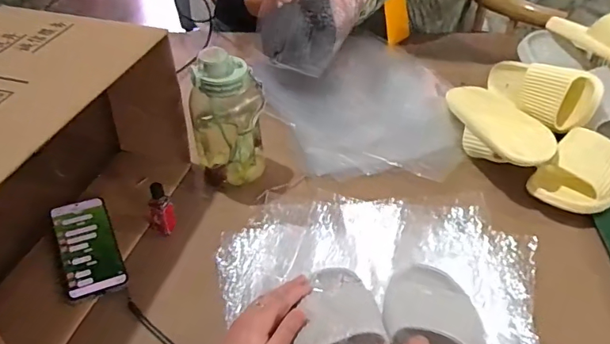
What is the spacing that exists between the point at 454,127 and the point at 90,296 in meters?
0.635

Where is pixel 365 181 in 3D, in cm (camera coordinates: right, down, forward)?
(9.5, 1.4, 76.2)

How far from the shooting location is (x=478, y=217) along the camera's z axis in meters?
0.659

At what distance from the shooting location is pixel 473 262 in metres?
0.623

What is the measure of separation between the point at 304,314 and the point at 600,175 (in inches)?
19.24

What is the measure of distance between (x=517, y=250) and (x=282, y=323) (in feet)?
1.054

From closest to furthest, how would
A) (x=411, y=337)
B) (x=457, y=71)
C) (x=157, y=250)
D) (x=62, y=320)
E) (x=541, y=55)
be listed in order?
1. (x=411, y=337)
2. (x=62, y=320)
3. (x=157, y=250)
4. (x=541, y=55)
5. (x=457, y=71)

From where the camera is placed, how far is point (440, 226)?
65.7 centimetres

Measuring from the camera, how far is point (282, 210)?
0.674 m

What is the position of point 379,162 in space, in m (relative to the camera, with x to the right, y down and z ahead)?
(0.123, -0.016, 0.804)

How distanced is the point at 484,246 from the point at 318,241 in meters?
0.217

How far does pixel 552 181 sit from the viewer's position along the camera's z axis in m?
0.734

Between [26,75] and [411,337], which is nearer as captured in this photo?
[411,337]

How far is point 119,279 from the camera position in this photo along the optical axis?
0.617m

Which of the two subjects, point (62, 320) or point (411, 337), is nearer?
point (411, 337)

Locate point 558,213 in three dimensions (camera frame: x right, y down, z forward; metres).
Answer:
(0.369, 0.061, 0.716)

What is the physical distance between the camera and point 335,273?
24.34 inches

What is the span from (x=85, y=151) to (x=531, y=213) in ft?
2.259

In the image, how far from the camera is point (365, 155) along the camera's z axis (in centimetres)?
81.6

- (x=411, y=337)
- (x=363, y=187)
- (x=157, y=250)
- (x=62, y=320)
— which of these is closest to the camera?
(x=411, y=337)

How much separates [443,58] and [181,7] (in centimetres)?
91.7

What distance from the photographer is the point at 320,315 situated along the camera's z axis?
0.527 metres

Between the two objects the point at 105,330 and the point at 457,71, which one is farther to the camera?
the point at 457,71
